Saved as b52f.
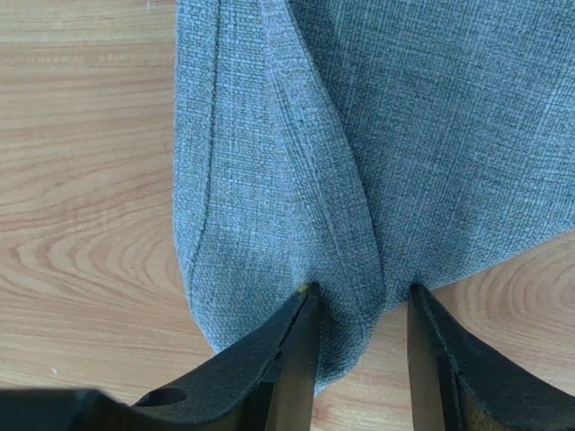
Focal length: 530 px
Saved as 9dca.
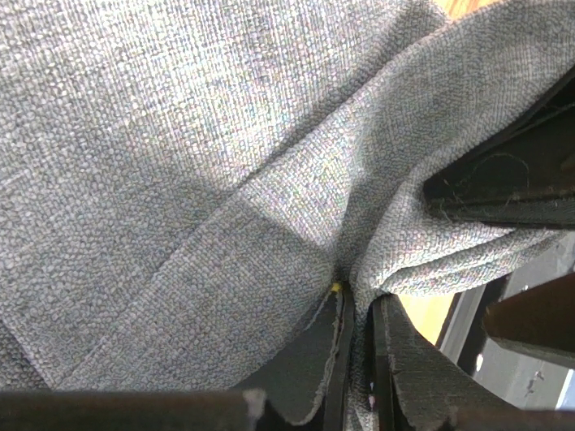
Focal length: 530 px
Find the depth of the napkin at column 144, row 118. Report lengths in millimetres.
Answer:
107
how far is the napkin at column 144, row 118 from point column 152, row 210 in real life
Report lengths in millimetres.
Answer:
18
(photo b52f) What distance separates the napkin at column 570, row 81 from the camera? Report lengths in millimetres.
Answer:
110
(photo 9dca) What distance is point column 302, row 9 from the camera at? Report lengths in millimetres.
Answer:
118
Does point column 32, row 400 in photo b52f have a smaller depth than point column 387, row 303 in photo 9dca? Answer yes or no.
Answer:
Yes
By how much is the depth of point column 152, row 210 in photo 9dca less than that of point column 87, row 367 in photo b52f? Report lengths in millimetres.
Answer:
87
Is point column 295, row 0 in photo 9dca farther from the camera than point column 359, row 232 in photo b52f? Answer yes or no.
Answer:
No
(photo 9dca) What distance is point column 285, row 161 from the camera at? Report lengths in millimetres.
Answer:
123
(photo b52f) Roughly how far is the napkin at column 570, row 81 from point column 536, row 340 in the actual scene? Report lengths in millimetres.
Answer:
74
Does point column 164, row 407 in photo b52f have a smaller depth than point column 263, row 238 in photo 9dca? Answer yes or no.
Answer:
Yes
